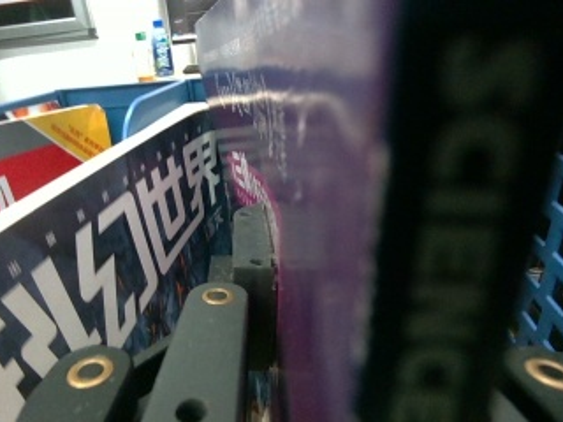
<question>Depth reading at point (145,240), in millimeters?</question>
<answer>136 mm</answer>
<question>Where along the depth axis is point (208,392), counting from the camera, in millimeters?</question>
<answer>50 mm</answer>
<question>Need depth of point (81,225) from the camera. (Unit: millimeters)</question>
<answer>102 mm</answer>
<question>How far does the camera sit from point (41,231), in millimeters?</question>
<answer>86 mm</answer>
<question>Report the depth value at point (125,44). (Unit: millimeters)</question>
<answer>1334 mm</answer>
